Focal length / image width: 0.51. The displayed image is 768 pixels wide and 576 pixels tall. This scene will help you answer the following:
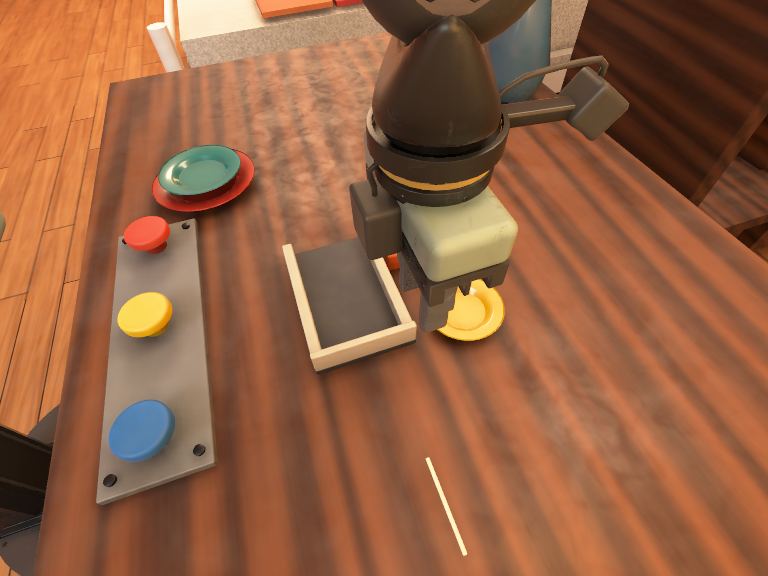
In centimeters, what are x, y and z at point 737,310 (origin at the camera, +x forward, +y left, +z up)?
(44.6, -39.0, -2.5)

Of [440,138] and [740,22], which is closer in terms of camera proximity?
[440,138]

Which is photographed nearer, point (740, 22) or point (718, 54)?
point (740, 22)

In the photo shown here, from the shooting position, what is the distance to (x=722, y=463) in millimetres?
353

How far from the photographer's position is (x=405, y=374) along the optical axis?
1.363 ft

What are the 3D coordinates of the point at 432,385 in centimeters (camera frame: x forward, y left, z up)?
(40.7, -4.9, -9.8)

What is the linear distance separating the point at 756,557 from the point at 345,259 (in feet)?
1.496

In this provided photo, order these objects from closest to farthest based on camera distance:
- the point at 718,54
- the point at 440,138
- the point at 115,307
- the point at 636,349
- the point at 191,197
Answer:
the point at 440,138 < the point at 636,349 < the point at 115,307 < the point at 191,197 < the point at 718,54

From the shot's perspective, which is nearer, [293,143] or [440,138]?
[440,138]

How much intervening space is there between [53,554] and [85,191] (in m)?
1.939

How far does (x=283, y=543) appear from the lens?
1.080 ft

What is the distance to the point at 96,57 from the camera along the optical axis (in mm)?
2679

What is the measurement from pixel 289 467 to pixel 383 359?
0.446 ft

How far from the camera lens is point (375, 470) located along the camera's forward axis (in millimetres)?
360

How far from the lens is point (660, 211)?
545mm

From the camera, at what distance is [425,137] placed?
16.7cm

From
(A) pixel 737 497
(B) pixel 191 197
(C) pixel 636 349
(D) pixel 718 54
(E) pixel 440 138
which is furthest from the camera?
(D) pixel 718 54

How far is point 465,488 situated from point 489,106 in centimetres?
31.1

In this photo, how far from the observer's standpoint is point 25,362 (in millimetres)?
1291

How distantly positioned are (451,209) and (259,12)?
160.8 cm

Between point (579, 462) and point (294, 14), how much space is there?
5.222 ft

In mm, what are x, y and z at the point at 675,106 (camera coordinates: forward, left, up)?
(762, -548, 342)

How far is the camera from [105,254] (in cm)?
53.7
